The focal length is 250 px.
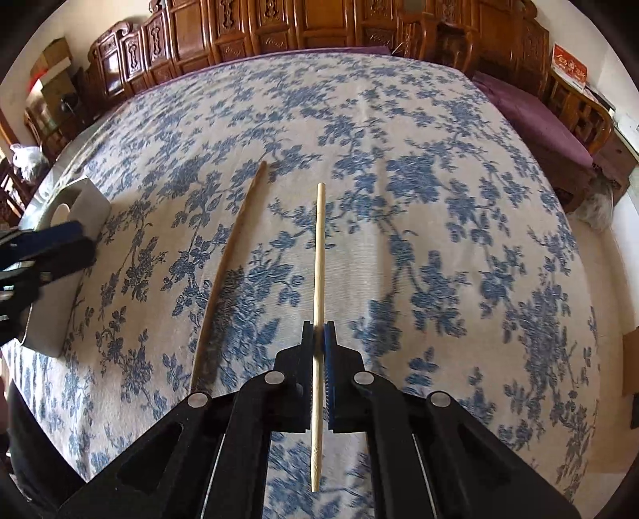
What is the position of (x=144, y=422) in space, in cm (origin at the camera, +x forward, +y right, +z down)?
(11.5, -12.2, 10.8)

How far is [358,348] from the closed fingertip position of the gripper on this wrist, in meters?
0.024

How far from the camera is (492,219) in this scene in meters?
0.167

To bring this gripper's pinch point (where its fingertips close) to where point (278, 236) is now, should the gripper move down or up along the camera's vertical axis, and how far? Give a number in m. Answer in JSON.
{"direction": "up", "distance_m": 0.060}

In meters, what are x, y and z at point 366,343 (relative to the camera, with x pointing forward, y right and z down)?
(0.135, 0.028, 0.042)

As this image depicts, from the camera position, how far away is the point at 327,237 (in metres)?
0.169

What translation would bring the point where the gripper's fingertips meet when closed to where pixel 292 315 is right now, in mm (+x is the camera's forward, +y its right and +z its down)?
(17, -17, -9)

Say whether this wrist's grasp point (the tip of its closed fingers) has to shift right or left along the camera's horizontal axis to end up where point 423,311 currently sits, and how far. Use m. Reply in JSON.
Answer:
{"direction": "right", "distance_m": 0.063}

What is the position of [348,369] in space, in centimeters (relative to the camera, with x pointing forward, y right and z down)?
(8.4, 1.1, 3.6)

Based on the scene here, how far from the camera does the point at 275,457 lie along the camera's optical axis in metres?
0.108

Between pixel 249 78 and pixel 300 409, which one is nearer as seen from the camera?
pixel 300 409

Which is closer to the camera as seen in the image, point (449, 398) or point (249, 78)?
point (449, 398)

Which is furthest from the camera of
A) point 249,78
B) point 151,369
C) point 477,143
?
point 249,78

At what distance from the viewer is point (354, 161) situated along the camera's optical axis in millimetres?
204

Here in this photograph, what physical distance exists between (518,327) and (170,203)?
1.022ft

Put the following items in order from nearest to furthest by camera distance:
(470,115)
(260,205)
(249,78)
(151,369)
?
(151,369), (260,205), (470,115), (249,78)

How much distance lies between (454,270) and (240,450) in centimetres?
16.0

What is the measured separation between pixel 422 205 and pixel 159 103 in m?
0.583

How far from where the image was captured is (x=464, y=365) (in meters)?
0.122

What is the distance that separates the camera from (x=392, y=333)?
0.136 m

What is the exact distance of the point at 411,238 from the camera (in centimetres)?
16.4

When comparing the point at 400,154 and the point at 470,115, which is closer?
the point at 400,154

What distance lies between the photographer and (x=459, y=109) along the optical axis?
25.7cm

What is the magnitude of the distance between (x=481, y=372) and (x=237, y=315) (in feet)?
0.520

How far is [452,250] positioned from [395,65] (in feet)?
1.462

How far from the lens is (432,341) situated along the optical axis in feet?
0.430

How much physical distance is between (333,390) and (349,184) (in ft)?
0.527
